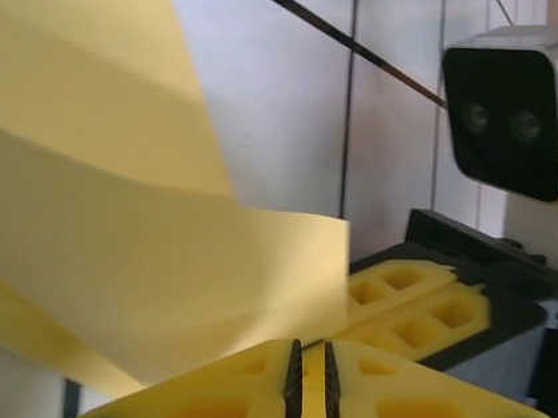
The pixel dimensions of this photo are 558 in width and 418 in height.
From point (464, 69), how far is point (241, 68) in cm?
6.2

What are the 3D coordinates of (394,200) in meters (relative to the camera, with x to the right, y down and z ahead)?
(0.049, -0.004, 0.220)

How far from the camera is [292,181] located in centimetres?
15.2

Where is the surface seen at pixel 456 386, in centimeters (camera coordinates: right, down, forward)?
(2.5, 2.5, 7.3)

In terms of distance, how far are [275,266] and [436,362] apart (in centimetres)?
3.9

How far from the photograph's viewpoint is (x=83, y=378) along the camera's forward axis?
0.10 m

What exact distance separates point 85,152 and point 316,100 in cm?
8.4

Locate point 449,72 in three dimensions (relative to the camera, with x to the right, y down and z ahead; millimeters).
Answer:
(49, -39, 147)

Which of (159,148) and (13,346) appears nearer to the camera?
(13,346)

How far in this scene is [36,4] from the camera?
85mm

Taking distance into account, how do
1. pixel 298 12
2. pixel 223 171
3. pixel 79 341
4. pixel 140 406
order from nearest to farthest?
pixel 140 406 → pixel 79 341 → pixel 223 171 → pixel 298 12

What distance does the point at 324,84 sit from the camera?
164 millimetres

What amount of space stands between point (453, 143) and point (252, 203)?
0.07 meters

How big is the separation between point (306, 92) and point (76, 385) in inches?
3.88

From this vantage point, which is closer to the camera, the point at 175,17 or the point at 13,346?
the point at 13,346

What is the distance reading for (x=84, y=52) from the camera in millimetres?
93

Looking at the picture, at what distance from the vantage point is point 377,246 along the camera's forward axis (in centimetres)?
20.7

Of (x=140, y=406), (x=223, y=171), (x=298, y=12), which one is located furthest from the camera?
(x=298, y=12)

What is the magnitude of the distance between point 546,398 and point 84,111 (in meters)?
0.13

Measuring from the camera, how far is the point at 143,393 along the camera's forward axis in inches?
2.94

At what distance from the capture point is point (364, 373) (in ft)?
0.26

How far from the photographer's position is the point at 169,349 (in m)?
0.11

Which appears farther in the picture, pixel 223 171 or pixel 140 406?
pixel 223 171
